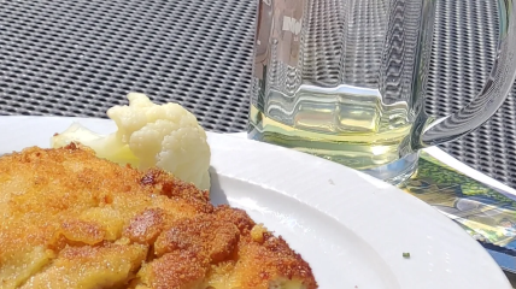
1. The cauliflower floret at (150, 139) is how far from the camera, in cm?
52.7 cm
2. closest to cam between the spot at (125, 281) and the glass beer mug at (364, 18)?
the spot at (125, 281)
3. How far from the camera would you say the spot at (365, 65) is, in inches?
22.2 in
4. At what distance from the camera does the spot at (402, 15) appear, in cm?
56.0 cm
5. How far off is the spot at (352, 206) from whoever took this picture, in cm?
50.5 cm
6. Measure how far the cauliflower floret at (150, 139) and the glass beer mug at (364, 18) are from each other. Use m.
0.094 m
